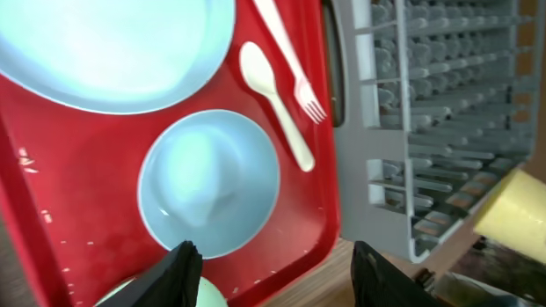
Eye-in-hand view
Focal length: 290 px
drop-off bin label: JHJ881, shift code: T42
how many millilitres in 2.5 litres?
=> 2.5 litres is 2500 millilitres.
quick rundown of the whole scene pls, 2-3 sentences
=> A red tray holds pale blue round dishes, a white spoon and a white fork, with part of another pale dish at the bottom edge. To the right is a grey rack with rows of prongs, and a yellow object pokes in at the right edge. Two black gripper fingers show along the bottom.
What is the depth value of the point at [323, 35]? Use centimeters.
=> 31.8
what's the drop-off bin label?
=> The drop-off bin label is JHJ881.
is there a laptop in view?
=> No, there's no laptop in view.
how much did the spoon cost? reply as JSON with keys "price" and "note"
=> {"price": null, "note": "can't tell the price from a photo"}
